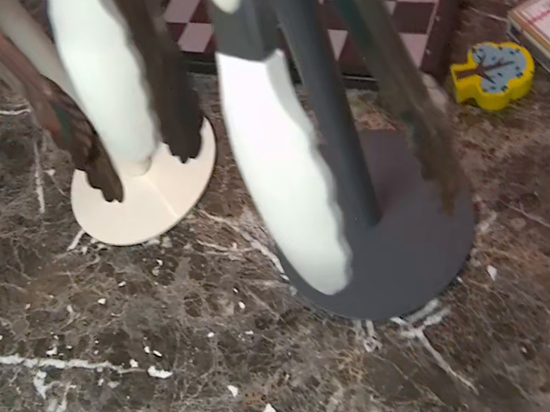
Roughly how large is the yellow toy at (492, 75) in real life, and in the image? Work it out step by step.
True size ≈ 5.2 cm
Edges: (492, 42), (492, 111)
Size in the image = 111 - 42 = 69 px
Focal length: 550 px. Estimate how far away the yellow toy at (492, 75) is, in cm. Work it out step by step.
Distance from the camera = focal length · true size / size in the image = 550 · 5.2 / 69 = 41.4 cm
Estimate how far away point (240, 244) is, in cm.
41.7
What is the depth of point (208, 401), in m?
0.367
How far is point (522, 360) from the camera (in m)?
0.319
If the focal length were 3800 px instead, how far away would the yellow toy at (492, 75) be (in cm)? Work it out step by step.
Distance from the camera = focal length · true size / size in the image = 3800 · 5.2 / 69 = 286.4 cm
